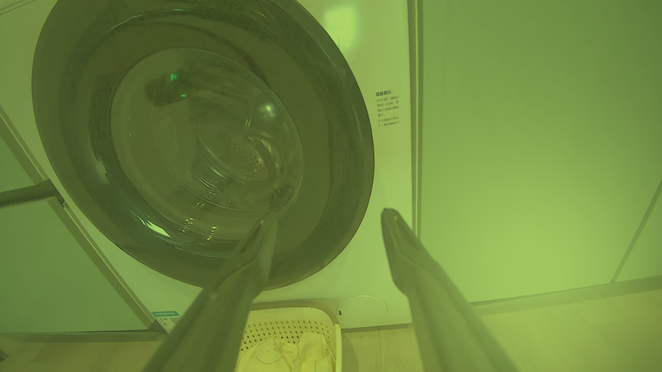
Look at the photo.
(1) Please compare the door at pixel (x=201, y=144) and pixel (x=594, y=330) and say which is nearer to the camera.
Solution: The door at pixel (x=201, y=144) is nearer the lens.
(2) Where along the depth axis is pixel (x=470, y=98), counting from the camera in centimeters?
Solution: It's about 32.2 centimeters away.
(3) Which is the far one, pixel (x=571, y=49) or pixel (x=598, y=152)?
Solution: The more distant is pixel (x=598, y=152).
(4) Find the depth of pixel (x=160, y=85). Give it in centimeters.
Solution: 34.3 centimeters from the camera.
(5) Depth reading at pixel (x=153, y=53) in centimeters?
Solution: Approximately 31.1 centimeters.
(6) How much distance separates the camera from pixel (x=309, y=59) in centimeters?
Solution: Approximately 27.7 centimeters.
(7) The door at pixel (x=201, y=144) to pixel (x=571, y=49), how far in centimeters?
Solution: Close to 51.3 centimeters.
